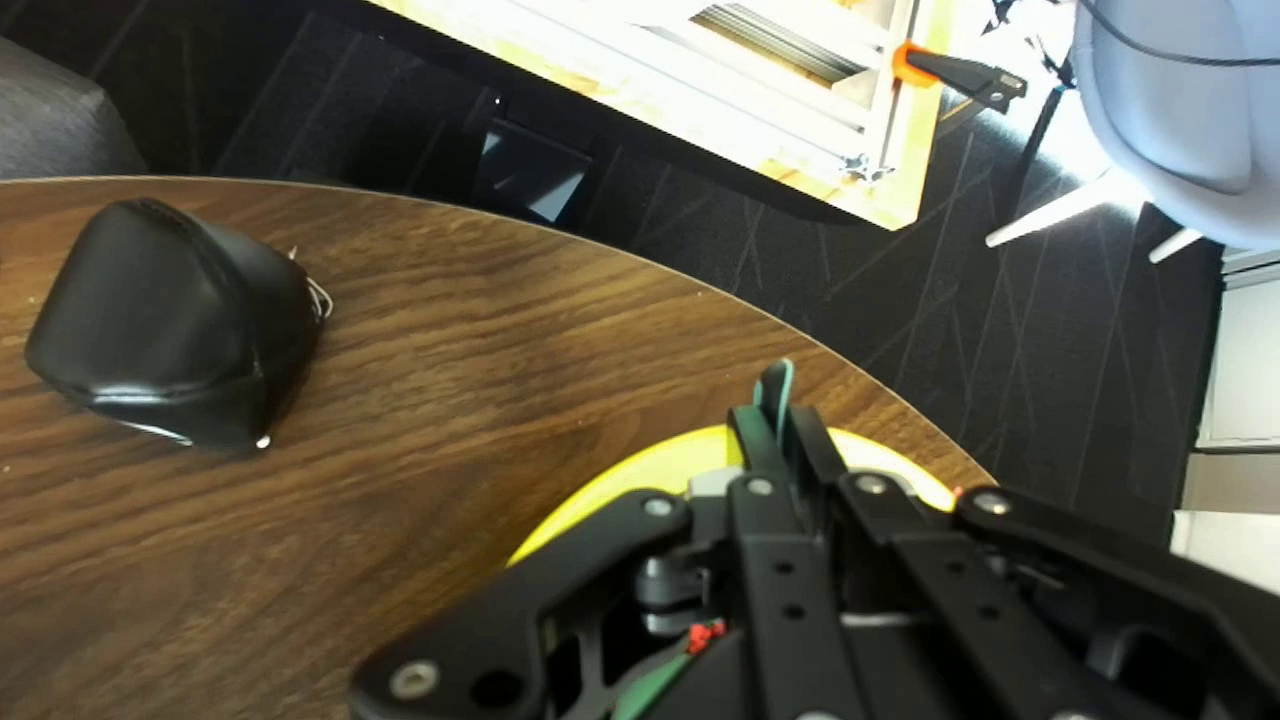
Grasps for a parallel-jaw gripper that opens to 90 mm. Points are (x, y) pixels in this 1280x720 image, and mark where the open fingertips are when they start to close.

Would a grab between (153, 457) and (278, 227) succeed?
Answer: Yes

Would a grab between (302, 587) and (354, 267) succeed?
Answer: No

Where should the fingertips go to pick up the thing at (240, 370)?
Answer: [[33, 279], [344, 379]]

